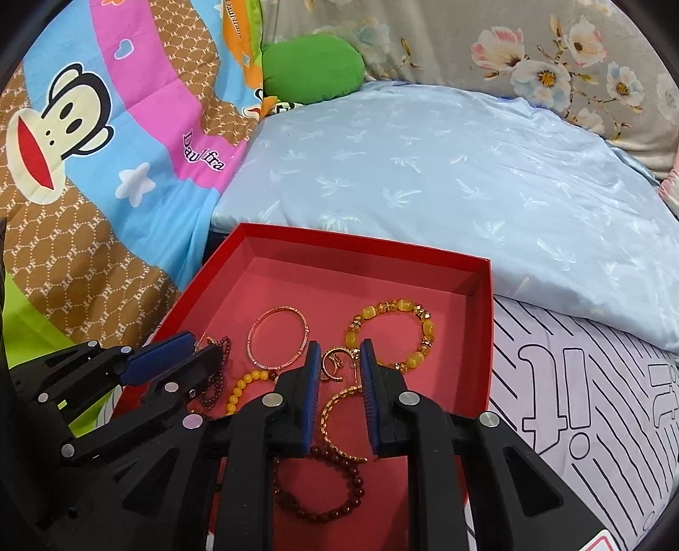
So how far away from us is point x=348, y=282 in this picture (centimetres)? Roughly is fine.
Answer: 25 centimetres
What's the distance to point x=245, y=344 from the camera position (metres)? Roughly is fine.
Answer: 0.22 metres
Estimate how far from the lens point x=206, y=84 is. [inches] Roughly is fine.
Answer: 13 inches
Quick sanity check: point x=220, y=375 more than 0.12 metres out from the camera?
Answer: yes
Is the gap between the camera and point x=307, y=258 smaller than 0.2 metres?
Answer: no
